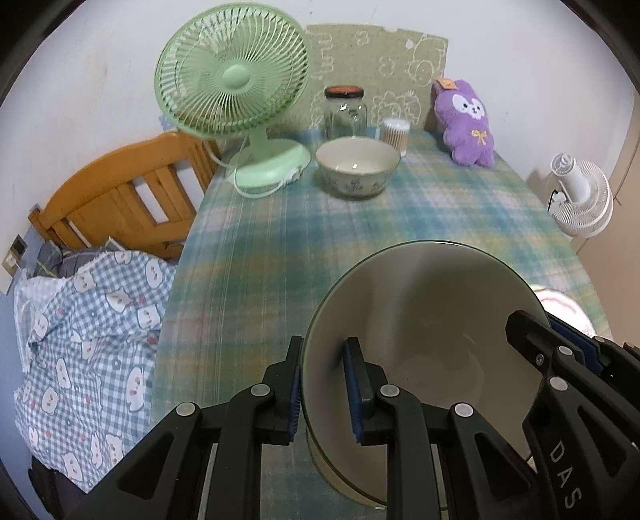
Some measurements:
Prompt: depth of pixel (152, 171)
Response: I'd estimate 0.490 metres.

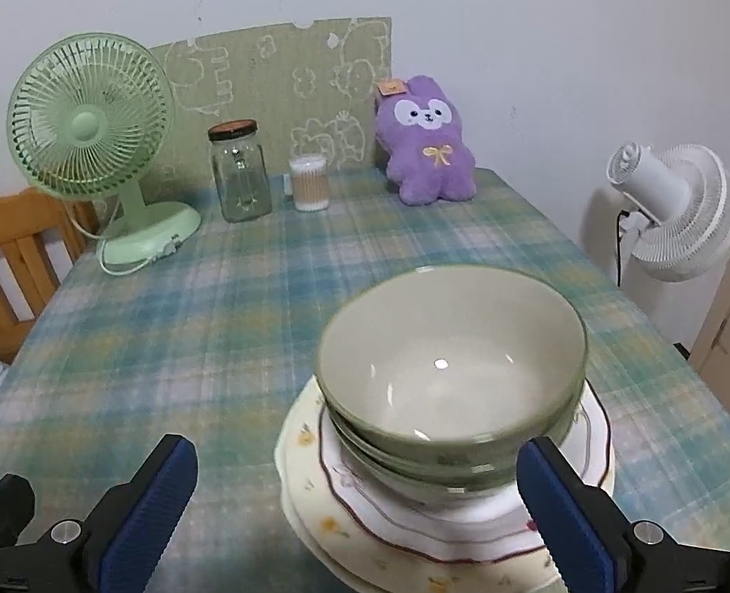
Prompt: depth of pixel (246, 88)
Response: I'd estimate 0.632 metres.

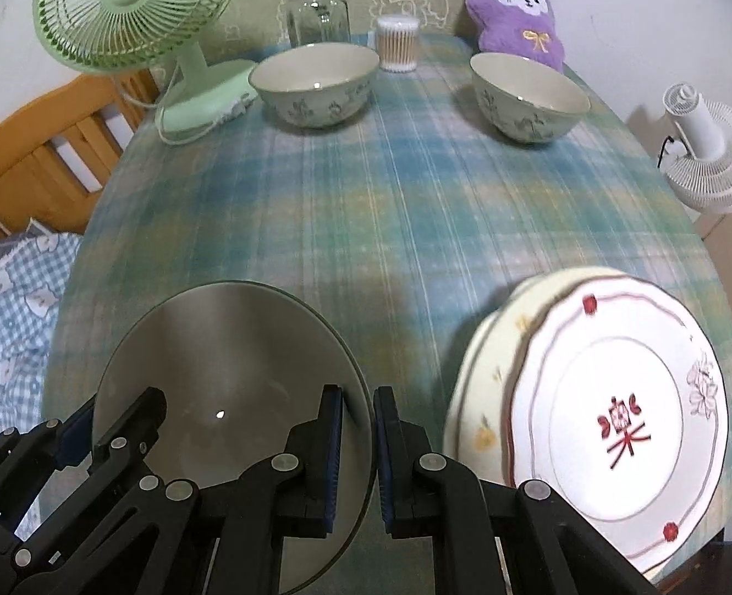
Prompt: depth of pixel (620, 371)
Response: I'd estimate 0.162 metres.

